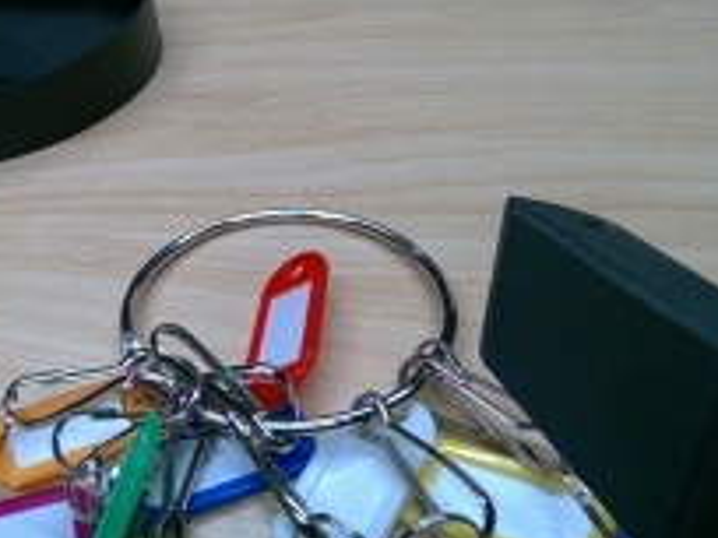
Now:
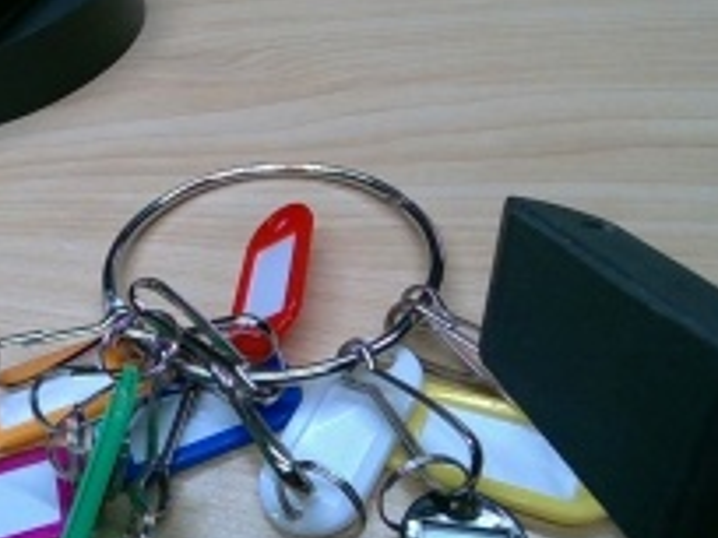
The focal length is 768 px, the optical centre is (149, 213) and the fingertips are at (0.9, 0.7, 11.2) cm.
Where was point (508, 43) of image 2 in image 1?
[520, 97]
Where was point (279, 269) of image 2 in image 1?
[295, 317]
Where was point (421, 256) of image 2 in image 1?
[434, 309]
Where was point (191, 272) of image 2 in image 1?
[207, 315]
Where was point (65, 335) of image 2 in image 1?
[84, 375]
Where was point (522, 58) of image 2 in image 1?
[534, 112]
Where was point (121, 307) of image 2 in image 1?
[139, 349]
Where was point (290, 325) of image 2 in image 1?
[306, 374]
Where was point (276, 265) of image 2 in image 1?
[291, 313]
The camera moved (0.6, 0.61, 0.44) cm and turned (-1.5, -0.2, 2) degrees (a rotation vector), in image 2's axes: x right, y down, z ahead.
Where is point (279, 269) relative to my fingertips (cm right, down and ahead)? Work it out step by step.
In image 1: (295, 317)
Lens distortion: small
With the camera's turn undone = (295, 317) rotated by (1.5, 0.2, -2) degrees = (301, 291)
Shift in x = 301 - 279 = 22 px
Pixels from centre = 301 - 149 = 152 px
Depth = (focal length × move right - pixels from centre × move ahead) / shift = (768 × 0.6 - 152 × 0.44) / 22 = (460.8 - 66.88) / 22 = 393.92 / 22 = 17.9 cm
Right of the camera = (x - centre x) × depth / focal length = (279 - 149) × 17.9 / 768 = 3.0 cm
Down from the camera = (y - centre y) × depth / focal length = (269 - 213) × 17.9 / 768 = 1.3 cm
Offset = (right, down, depth) - fingertips = (3.0, 1.3, 17.9) - (0.9, 0.7, 11.2) = (2.1, 0.6, 6.7) cm
Is that point where the fingertips would close? no
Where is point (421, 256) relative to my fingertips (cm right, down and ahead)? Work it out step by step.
In image 1: (434, 309)
Lens distortion: small
With the camera's turn undone = (434, 309) rotated by (1.5, 0.2, -2) degrees = (439, 279)
Shift in y = 279 - 256 = 23 px
Pixels from centre = 279 - 213 = 66 px
Depth = (focal length × move down - pixels from centre × move ahead) / shift = (768 × 0.61 - 66 × 0.44) / 23 = (468.48 - 29.04) / 23 = 439.44 / 23 = 19.1 cm
Right of the camera = (x - centre x) × depth / focal length = (421 - 149) × 19.1 / 768 = 6.8 cm
Down from the camera = (y - centre y) × depth / focal length = (256 - 213) × 19.1 / 768 = 1.1 cm
Offset = (right, down, depth) - fingertips = (6.8, 1.1, 19.1) - (0.9, 0.7, 11.2) = (5.9, 0.4, 7.9) cm
Is that point where the fingertips would close? no
